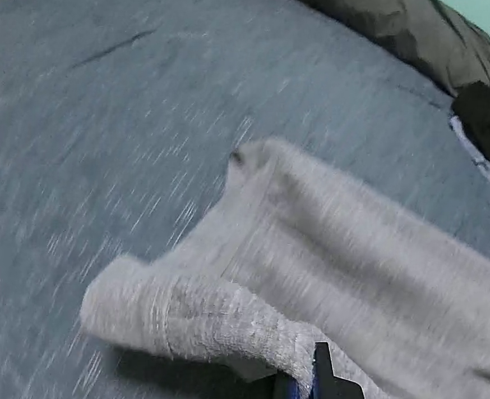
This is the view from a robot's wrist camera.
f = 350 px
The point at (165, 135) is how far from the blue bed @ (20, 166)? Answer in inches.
I get 6.1 in.

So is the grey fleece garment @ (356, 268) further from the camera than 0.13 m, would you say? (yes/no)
yes

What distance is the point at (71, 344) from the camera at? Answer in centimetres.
About 20.2 cm from the camera.

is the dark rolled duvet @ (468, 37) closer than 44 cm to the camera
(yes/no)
no

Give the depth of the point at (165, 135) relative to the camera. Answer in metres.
About 0.354 m from the camera.

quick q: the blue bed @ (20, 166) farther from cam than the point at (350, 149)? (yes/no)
no

